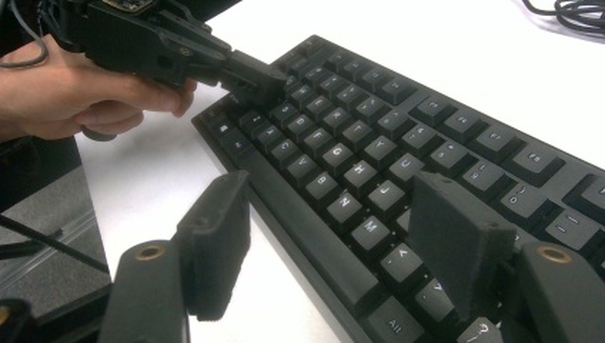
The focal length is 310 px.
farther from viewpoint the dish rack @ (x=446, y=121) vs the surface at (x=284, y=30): Not found
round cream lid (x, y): Not in view
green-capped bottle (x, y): No green-capped bottle in this image
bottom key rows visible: YES
